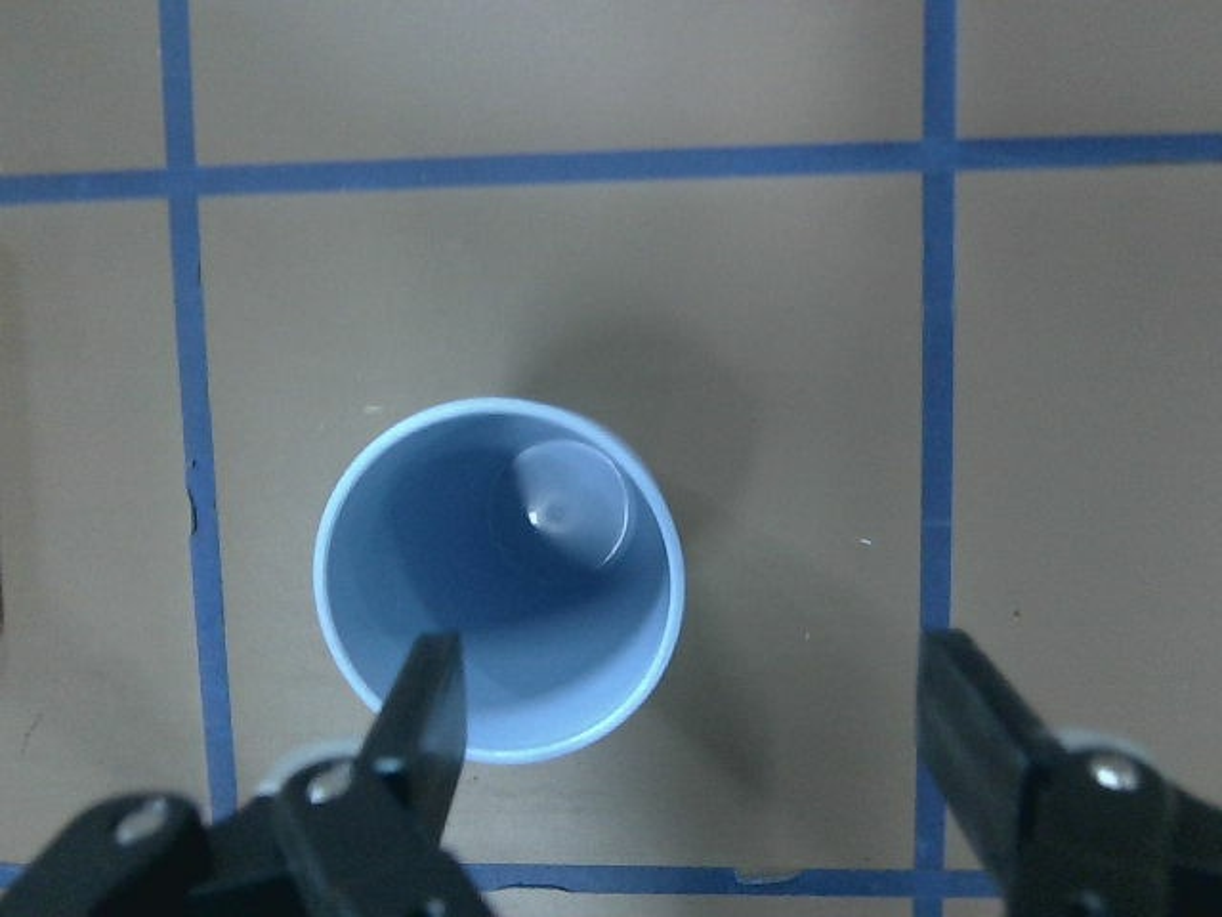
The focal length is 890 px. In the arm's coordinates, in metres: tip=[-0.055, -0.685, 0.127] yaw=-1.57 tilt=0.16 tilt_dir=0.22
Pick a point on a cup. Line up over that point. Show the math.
Cup: at (499, 520)
Where the gripper would land: (686, 556)
Error right in the picture ≈ -0.060 m
Error up in the picture ≈ 0.012 m
Picture right, in the arm's axes = (cos(yaw), sin(yaw)) = (cos(-1.57), sin(-1.57)) = (0.001, -1.000)
Picture up, in the arm's axes = (-sin(yaw), cos(yaw)) = (1.000, 0.001)
Move = error right · picture right + error up · picture up = -0.060 · (0.001, -1.000) + 0.012 · (1.000, 0.001) = (0.012, 0.060) m
Target = tip + move = (-0.055, -0.685) + (0.012, 0.060) = (-0.043, -0.625) m
Distance to move = √(0.012² + 0.060²) = 0.061 m
Lined up to begin with (within 0.02 m)? 0.061 ≥ 0.02, so no
